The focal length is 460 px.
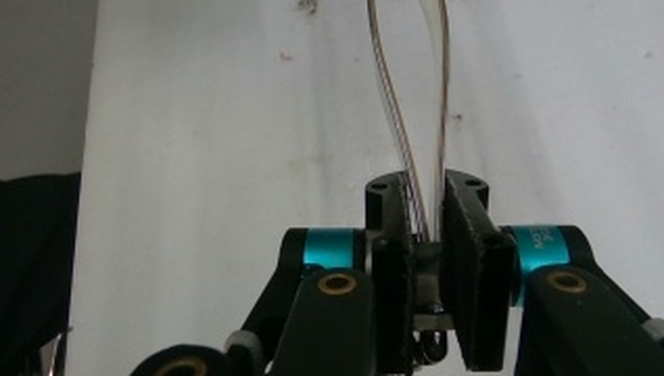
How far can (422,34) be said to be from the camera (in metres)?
0.344

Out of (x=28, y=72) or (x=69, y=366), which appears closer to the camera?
(x=69, y=366)

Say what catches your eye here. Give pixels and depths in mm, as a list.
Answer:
- strap (412, 69): 330 mm

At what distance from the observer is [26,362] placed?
36.3 cm

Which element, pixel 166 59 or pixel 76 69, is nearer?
pixel 166 59

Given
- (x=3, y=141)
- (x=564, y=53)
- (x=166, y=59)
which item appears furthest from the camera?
(x=3, y=141)

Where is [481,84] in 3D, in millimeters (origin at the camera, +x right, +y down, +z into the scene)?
(108, -74, 319)

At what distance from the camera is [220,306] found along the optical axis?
27.1 cm

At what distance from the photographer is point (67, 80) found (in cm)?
109.4

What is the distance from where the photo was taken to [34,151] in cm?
101.9

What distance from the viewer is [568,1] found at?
1.131 ft

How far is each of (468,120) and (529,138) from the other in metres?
0.043

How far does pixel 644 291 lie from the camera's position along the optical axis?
0.808ft

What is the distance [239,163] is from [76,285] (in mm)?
120

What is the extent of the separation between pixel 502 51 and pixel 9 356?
1.416ft

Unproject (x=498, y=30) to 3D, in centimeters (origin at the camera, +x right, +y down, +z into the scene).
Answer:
(12.8, -12.1, 33.9)

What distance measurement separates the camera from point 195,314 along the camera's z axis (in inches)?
10.63

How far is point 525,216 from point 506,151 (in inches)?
1.85
